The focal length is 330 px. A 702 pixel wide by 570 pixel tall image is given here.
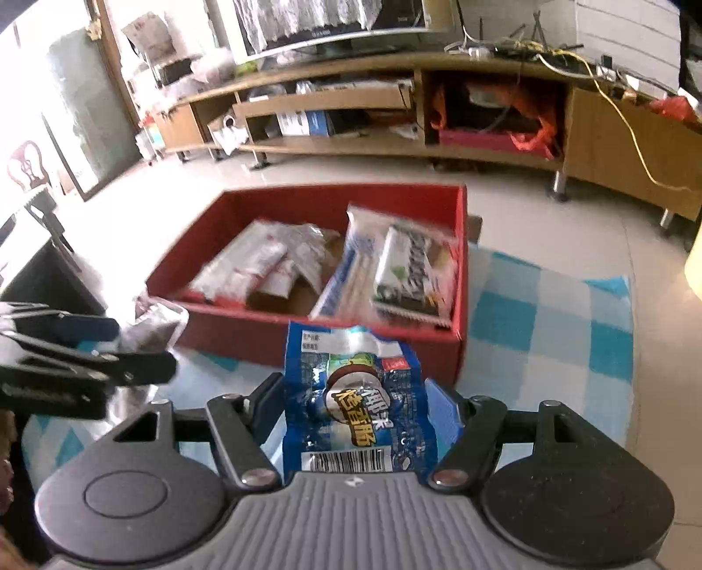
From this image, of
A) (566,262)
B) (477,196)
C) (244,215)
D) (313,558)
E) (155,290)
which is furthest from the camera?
(477,196)

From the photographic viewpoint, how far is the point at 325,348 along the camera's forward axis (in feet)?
0.478

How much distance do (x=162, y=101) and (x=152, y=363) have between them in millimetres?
1801

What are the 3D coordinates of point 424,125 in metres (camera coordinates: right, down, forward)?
(0.199, -0.501, 0.799)

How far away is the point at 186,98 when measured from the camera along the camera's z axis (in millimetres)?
1155

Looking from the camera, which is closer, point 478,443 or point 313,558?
point 313,558

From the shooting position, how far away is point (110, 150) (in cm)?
194.8

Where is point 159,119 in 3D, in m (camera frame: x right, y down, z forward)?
(-1.063, -1.019, 1.357)

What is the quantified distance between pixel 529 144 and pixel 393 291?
73.0 cm

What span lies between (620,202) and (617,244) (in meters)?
0.252

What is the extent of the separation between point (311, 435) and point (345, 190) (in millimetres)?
268

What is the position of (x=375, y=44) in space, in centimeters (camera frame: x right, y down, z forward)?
(8.2, -96.3, 92.5)

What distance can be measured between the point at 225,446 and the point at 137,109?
256.9 centimetres

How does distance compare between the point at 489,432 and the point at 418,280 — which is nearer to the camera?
the point at 489,432

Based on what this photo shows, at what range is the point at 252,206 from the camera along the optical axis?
37.1cm

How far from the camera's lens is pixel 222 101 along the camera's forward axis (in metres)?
1.281

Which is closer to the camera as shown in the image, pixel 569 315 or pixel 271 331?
pixel 271 331

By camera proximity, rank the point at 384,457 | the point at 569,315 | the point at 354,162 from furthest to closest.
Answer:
the point at 354,162, the point at 569,315, the point at 384,457

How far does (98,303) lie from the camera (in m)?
0.394

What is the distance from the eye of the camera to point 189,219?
1.109m

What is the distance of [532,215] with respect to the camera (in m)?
0.766

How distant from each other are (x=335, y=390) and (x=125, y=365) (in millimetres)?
104

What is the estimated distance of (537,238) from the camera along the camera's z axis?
0.708 m
